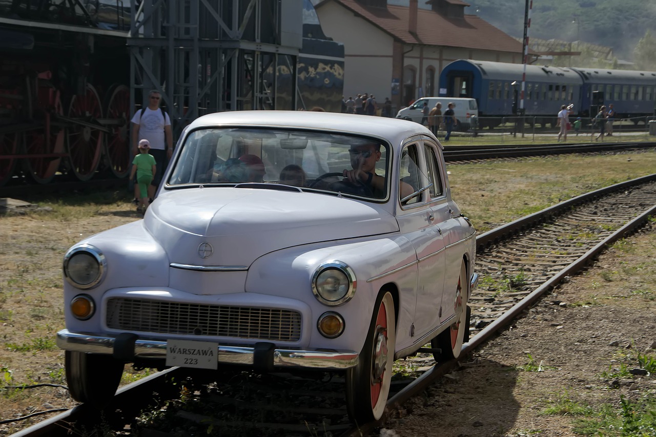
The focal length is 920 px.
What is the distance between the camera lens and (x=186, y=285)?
179 inches

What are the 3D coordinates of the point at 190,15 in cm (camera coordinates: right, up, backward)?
(-241, 356, -1600)

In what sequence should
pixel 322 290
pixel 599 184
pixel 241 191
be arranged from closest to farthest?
pixel 322 290 < pixel 241 191 < pixel 599 184

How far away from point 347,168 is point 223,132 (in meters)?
0.87

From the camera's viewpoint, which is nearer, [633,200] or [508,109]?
[633,200]

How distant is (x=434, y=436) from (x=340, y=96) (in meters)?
23.8

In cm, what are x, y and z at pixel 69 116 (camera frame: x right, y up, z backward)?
(-470, 186, -1667)

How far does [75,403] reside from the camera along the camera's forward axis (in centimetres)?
539

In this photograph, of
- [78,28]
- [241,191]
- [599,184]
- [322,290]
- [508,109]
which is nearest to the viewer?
[322,290]

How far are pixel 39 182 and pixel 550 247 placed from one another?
29.4 ft

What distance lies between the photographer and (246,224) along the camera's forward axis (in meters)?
4.71

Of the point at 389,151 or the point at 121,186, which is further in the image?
the point at 121,186

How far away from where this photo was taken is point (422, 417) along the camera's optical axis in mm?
5324

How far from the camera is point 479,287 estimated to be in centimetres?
956

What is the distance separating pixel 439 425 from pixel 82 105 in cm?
1324

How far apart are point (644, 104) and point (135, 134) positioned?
178ft

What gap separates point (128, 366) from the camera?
20.6ft

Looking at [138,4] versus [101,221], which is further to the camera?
[138,4]

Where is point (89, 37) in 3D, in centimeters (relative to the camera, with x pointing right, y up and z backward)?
(-430, 328, -1655)

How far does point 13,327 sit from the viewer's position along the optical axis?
7062 mm

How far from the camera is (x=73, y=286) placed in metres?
4.72

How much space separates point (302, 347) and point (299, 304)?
0.71 ft

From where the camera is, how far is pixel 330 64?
27.1m
